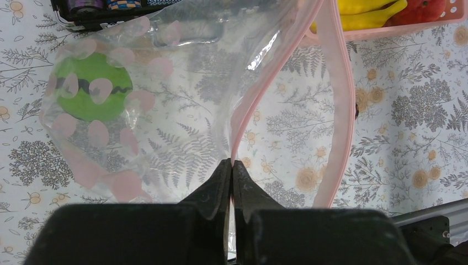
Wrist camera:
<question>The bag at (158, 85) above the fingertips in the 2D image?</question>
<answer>Yes</answer>
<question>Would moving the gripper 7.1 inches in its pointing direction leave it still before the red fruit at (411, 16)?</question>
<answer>Yes</answer>
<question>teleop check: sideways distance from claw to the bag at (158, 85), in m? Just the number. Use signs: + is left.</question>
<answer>0.108</answer>
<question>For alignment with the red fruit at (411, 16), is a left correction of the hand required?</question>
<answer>No</answer>
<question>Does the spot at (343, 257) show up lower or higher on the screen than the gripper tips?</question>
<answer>Lower</answer>
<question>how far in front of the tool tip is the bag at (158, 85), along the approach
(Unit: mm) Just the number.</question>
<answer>193</answer>
